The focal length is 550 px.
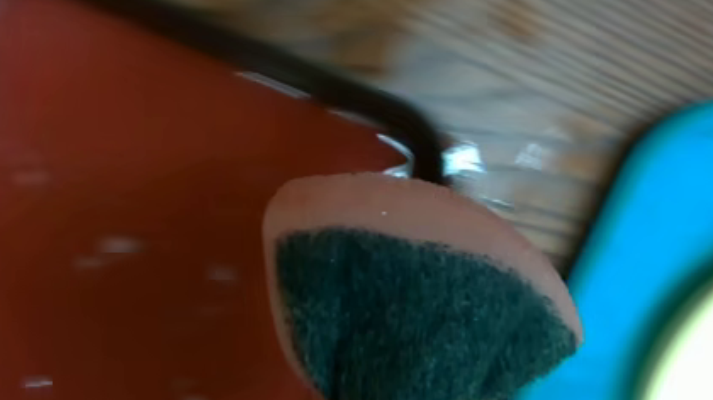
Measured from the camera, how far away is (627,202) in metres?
0.223

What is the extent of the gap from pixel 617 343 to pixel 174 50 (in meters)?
0.215

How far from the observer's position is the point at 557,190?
226mm

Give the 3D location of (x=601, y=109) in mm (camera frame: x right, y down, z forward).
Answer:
(101, -37, 224)

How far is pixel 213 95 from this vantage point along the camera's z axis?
210 mm

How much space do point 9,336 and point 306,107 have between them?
144mm

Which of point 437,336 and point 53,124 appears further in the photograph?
point 53,124

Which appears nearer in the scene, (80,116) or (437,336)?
(437,336)

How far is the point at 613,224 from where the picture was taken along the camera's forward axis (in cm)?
22.4

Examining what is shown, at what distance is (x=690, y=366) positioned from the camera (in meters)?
0.233

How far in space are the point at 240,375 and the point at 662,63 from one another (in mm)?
215

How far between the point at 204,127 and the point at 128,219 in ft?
0.149

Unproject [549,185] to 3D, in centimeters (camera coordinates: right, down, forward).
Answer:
(8.0, -0.6, 22.5)

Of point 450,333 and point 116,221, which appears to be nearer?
point 450,333

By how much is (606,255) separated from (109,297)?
201 millimetres

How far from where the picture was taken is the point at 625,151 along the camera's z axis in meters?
0.226

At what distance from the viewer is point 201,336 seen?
0.219 metres

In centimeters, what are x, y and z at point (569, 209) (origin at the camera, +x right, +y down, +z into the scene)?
(8.9, 0.4, 22.7)

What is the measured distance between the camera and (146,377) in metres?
0.219

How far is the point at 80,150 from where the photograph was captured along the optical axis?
8.19 inches

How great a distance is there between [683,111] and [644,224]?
0.049 metres
